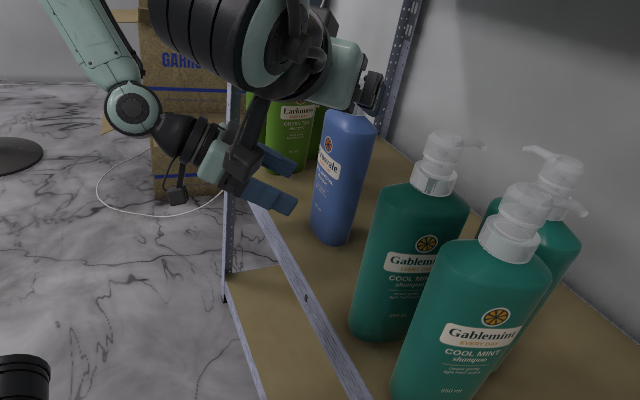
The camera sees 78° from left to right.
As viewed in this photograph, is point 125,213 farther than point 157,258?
Yes

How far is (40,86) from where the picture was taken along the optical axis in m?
2.147

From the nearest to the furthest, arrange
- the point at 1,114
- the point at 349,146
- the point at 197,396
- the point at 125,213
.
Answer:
the point at 349,146 < the point at 197,396 < the point at 125,213 < the point at 1,114

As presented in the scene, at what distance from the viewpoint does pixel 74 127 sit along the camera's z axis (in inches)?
71.46

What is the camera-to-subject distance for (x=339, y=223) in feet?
1.900

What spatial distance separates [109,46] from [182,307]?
764mm

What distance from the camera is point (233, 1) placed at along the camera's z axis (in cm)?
17.3

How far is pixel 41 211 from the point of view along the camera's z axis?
1.295 meters

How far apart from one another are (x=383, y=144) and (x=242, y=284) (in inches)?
20.48

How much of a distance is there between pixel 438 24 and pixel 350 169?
49.3cm

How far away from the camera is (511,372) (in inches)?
18.28

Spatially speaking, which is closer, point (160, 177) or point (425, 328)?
point (425, 328)

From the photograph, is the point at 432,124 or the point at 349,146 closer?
the point at 349,146

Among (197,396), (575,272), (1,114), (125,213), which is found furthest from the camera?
(1,114)

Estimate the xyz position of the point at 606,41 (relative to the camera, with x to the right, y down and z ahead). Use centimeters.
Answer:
(40.2, -22.2, 55.1)

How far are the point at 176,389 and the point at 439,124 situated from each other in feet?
2.702

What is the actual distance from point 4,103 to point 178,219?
1.287 m

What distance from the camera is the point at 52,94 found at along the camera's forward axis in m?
2.083

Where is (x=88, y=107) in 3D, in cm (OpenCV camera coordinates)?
(-119.0, -47.5, 201.9)

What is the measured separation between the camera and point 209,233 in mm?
1334

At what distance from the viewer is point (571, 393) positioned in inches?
17.83

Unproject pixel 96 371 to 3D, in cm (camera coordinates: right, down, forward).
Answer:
(-49.9, 38.3, 87.7)

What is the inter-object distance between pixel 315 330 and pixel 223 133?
292mm
